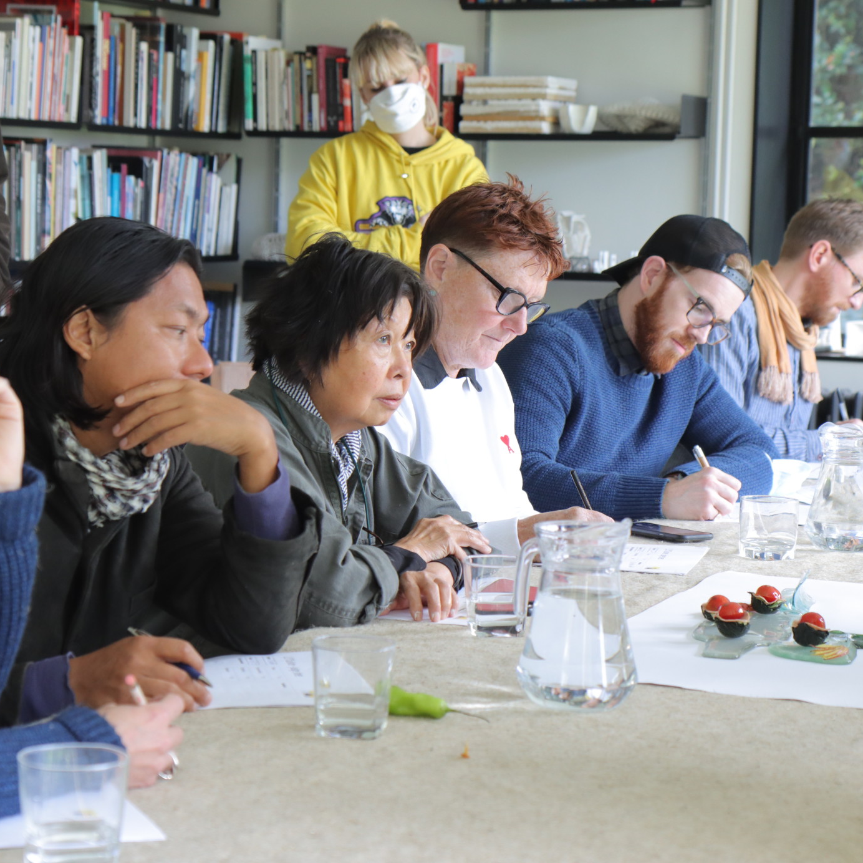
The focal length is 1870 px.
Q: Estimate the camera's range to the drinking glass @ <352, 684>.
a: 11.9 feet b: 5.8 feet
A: b
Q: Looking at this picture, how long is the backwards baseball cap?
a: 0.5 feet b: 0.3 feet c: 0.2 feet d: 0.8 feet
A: d
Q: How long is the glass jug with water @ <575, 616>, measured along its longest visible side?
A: 0.6 feet
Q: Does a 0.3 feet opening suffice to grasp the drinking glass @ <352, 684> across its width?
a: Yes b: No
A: a
